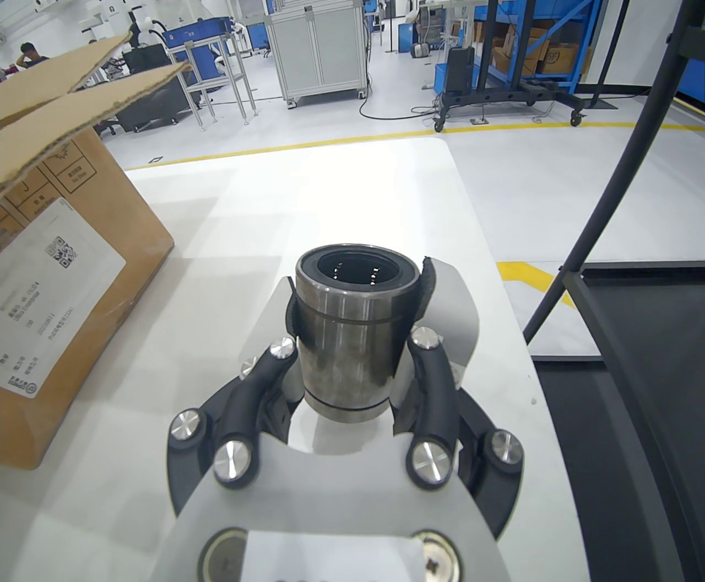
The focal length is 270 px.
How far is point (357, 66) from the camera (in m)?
2.437
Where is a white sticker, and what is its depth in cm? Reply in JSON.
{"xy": [57, 269], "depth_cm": 18.3}
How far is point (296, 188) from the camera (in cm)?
35.0
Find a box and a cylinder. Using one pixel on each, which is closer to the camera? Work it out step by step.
Box: at (559, 61), depth ≈ 202.6 cm
Cylinder: at (358, 294), depth ≈ 9.0 cm
Comparison: 9.0 < 202.6
Closer to the camera: cylinder
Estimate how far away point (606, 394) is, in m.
0.572
